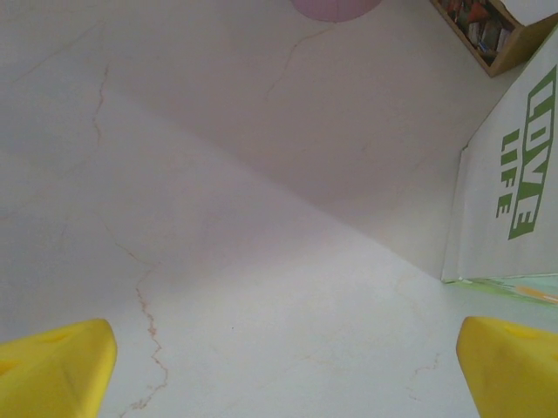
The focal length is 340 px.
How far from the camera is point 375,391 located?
0.804ft

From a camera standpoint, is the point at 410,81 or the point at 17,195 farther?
the point at 17,195

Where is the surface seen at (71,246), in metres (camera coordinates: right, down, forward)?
(-0.199, 0.036, 0.325)

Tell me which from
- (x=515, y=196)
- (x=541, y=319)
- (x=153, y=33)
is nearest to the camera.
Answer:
(x=515, y=196)

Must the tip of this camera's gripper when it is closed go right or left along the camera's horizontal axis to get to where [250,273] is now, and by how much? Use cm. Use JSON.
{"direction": "left", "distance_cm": 2.5}

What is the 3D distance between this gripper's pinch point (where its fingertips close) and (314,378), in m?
0.188

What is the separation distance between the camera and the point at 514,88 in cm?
18.0

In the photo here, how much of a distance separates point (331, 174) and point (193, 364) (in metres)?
0.193

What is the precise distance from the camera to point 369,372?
24.9cm

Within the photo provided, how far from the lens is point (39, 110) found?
14.84 inches

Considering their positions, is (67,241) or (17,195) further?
(17,195)

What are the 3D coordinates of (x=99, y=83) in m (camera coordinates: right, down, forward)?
(-0.195, -0.137, 0.370)

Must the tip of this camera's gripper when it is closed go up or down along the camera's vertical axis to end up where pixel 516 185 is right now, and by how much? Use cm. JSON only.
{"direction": "up", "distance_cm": 4.6}

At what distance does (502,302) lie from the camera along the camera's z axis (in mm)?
244

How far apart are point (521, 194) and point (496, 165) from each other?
39 millimetres

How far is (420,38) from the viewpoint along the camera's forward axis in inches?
12.18

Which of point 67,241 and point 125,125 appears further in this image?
point 125,125

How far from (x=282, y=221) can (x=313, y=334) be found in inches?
3.68

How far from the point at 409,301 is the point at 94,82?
38.3 centimetres

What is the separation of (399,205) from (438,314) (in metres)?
0.086

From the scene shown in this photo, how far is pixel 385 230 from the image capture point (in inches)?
10.73

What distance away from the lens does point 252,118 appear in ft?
1.056

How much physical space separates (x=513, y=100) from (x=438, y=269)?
0.425ft

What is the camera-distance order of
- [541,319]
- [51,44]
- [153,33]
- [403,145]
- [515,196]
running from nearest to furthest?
[515,196], [541,319], [403,145], [153,33], [51,44]

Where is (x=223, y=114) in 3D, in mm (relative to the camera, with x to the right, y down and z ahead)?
(-54, -90, 329)

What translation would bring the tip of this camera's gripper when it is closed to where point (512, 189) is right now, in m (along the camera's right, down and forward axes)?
(0.109, -0.044, 0.068)

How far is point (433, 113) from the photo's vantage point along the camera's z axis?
0.289m
